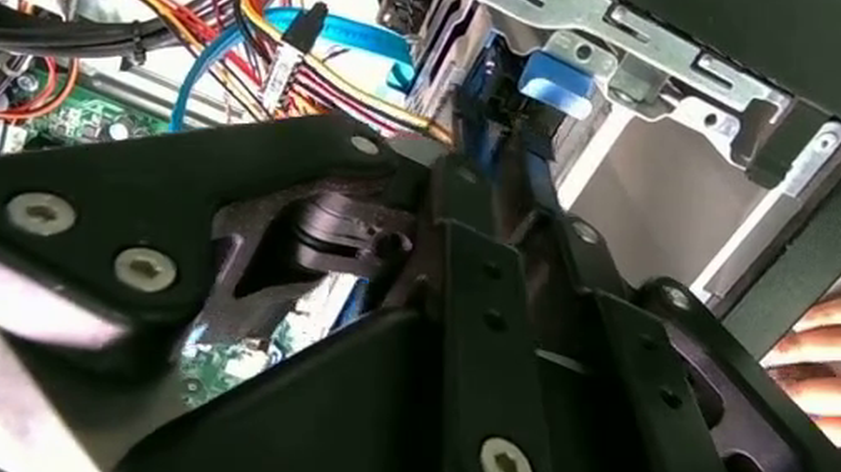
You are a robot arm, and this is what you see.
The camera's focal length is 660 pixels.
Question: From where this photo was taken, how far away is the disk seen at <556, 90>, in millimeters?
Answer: 146 mm, roughly.

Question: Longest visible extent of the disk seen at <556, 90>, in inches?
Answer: I'd guess 0.7 in.

